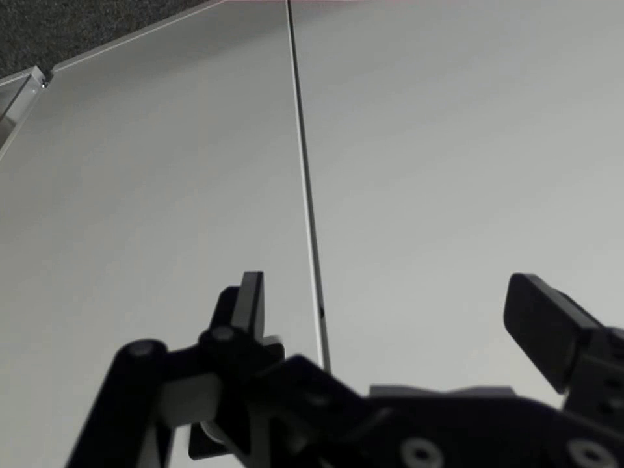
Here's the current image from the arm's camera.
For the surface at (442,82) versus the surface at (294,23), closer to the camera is the surface at (442,82).
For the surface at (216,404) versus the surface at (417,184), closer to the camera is the surface at (216,404).
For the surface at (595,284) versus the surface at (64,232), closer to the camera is the surface at (595,284).
